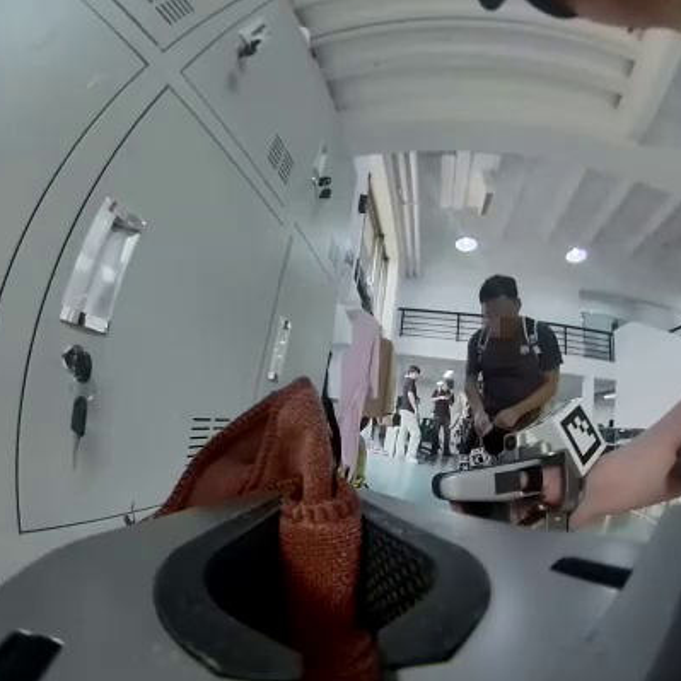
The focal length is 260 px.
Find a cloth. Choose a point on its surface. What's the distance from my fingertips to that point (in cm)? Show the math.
Where the fingertips would meet: pixel (326, 485), depth ≈ 11.0 cm
Cloth: pixel (360, 367), depth ≈ 142.9 cm
Ahead = object depth - fingertip depth = 142.9 - 11.0 = 131.9 cm
Right of the fingertips ≈ 28.6 cm
Down from the fingertips ≈ -4.9 cm
Distance = sqrt(ahead^2 + right^2 + down^2) = sqrt(131.9^2 + 28.6^2 + (-4.9)^2) = 135.1 cm
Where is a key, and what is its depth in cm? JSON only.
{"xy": [79, 410], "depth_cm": 14.5}
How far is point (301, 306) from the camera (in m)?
0.493
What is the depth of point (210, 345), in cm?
29.3
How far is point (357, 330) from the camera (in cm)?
142.7
